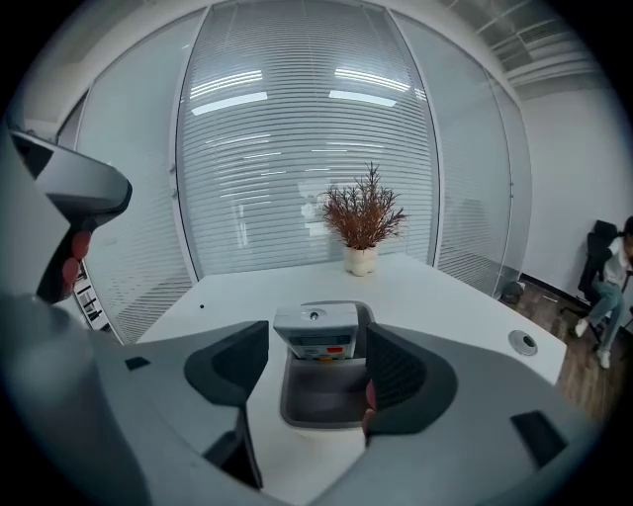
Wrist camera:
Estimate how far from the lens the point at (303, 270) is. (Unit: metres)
Around 0.495 metres
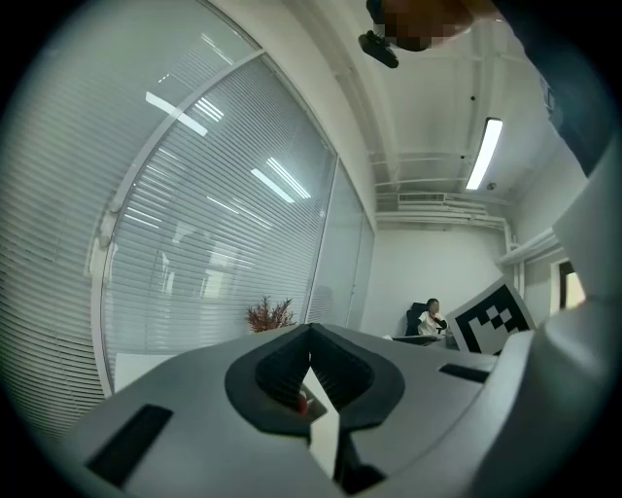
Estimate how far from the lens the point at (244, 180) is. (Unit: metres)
Around 0.585 metres
